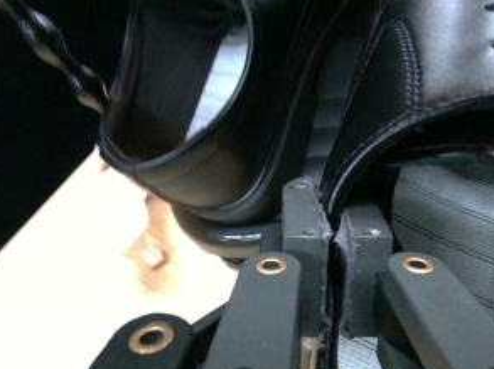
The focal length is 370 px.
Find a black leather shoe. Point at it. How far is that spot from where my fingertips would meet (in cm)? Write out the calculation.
Where the fingertips would meet: at (321, 209), depth ≈ 11.2 cm
Black leather shoe: at (218, 171), depth ≈ 17.5 cm
Forward = object depth − fingertip depth = 17.5 − 11.2 = 6.3 cm
Right of the fingertips ≈ -4.4 cm
Down from the fingertips ≈ -1.5 cm
Total distance = √(forward² + right² + down²) = √(6.3² + (-4.4)² + (-1.5)²) = 7.8 cm
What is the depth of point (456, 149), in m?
0.082
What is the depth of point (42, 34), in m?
0.152
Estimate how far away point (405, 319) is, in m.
0.063
